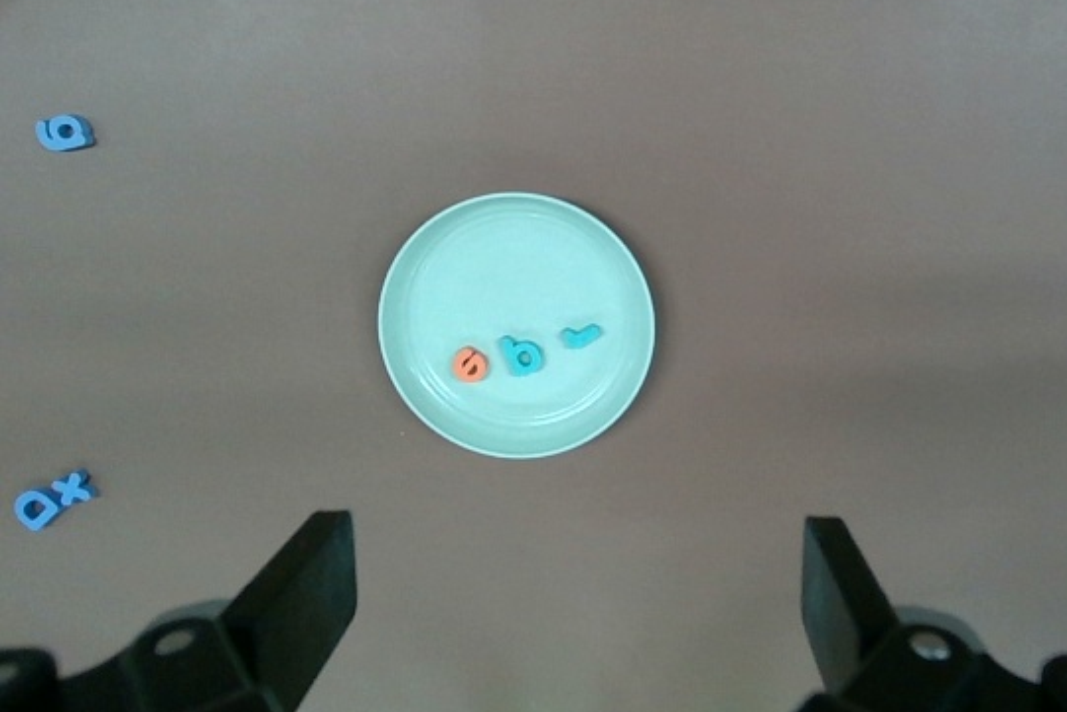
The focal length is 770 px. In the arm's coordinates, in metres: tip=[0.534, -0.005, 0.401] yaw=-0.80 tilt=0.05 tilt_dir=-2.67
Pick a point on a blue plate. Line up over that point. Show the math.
Blue plate: at (515, 316)
Going straight down, the gripper lands at: (623, 253)
Offset right in the picture ≈ -0.081 m
Offset up in the picture ≈ -0.050 m
Picture right, in the arm's axes = (cos(yaw), sin(yaw)) = (cos(-0.80), sin(-0.80)) = (0.697, -0.717)
Picture up, in the arm's axes = (-sin(yaw), cos(yaw)) = (0.717, 0.697)
Move = offset right × picture right + offset up × picture up = -0.081 × (0.697, -0.717) + (-0.050) × (0.717, 0.697) = (-0.092, 0.023) m
Target = tip + move = (0.534, -0.005) + (-0.092, 0.023) = (0.442, 0.018) m
Distance to move = √((-0.092)² + 0.023²) = 0.095 m
Lined up to begin with (within 0.02 m)? 0.095 ≥ 0.02, so no
